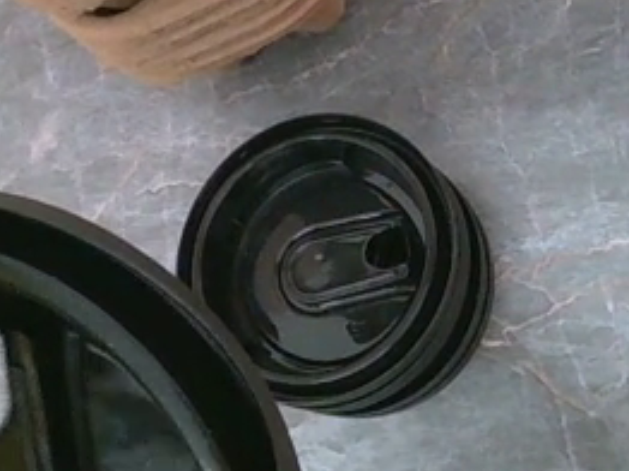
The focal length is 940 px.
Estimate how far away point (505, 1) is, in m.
0.334
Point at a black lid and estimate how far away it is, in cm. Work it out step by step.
Location: (330, 243)
Opposite edges: (248, 144), (441, 386)
Apparent size = √((441 - 248)² + (386 - 144)²) = 310 px
Actual size ≈ 9.5 cm
Depth = focal length · actual size / apparent size = 940 · 9.5 / 310 = 28.8 cm
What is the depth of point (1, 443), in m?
0.116
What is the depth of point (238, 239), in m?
0.309
